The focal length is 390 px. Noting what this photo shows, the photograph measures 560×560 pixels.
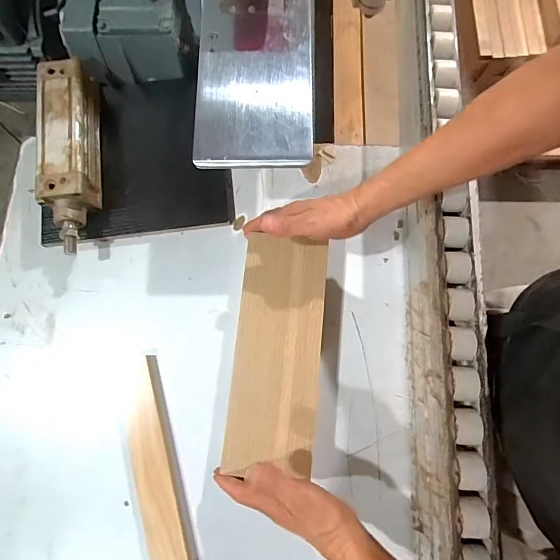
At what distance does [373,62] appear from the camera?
4.136 feet

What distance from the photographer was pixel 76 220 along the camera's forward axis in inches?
20.68

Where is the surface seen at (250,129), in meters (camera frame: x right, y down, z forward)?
(-0.035, -0.179, 0.460)

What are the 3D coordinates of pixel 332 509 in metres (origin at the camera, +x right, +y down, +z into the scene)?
(0.051, 0.221, 0.372)

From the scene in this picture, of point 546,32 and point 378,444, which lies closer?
point 378,444

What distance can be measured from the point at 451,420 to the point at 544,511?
14.9 cm

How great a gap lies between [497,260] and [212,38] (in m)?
1.269

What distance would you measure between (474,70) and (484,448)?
133.7 centimetres

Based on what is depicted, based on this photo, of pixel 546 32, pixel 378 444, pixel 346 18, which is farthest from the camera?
pixel 346 18

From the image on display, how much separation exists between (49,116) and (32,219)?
154mm

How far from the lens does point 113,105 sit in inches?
24.61

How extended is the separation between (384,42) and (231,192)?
3.163ft

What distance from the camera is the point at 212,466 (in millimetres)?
501

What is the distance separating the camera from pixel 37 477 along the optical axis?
51.0cm

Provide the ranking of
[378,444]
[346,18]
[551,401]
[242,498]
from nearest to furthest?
[551,401] < [242,498] < [378,444] < [346,18]

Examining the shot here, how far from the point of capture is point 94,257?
0.568 meters

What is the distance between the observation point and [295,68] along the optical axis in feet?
1.577

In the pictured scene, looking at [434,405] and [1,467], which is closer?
[434,405]

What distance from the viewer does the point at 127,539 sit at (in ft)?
1.667

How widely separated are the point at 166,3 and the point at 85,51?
141mm

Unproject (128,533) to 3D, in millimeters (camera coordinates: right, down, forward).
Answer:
(-199, 333, 509)

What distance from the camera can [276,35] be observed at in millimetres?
497

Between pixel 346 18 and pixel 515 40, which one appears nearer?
pixel 515 40
